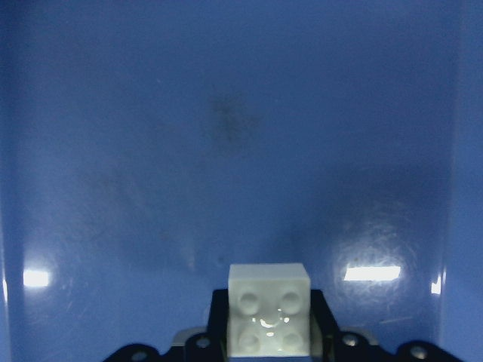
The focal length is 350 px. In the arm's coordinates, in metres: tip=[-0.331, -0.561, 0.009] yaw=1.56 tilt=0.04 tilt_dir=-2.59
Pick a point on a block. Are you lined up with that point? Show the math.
Block: at (269, 294)
Where the gripper would land: (270, 307)
Offset right in the picture ≈ -0.002 m
Offset up in the picture ≈ 0.018 m
Picture right, in the arm's axes = (cos(yaw), sin(yaw)) = (cos(1.56), sin(1.56)) = (0.011, 1.000)
Picture up, in the arm's axes = (-sin(yaw), cos(yaw)) = (-1.000, 0.011)
Move = offset right × picture right + offset up × picture up = -0.002 × (0.011, 1.000) + 0.018 × (-1.000, 0.011) = (-0.018, -0.002) m
New position = tip + move = (-0.331, -0.561) + (-0.018, -0.002) = (-0.349, -0.563) m
Distance to move = √((-0.018)² + (-0.002)²) = 0.018 m
Lined up (within 0.02 m)? 0.018 < 0.02, so yes
